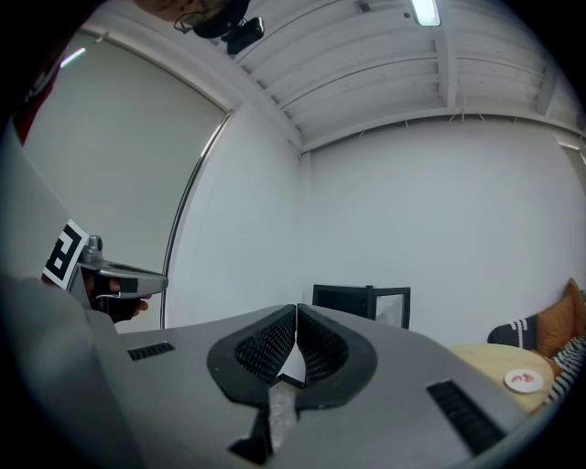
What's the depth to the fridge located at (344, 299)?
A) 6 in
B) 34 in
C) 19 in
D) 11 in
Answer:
B
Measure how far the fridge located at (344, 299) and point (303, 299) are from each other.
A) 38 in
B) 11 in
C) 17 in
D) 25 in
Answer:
D
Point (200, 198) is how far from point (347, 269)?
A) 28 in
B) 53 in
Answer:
B
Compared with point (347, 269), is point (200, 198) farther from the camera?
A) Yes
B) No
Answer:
B
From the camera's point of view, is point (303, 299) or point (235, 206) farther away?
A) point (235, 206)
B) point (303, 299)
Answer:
B
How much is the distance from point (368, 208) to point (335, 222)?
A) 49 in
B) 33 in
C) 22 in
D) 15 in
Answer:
D
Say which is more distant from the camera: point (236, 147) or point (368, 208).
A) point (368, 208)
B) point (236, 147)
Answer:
A
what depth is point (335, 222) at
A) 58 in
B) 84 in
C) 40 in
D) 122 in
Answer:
A
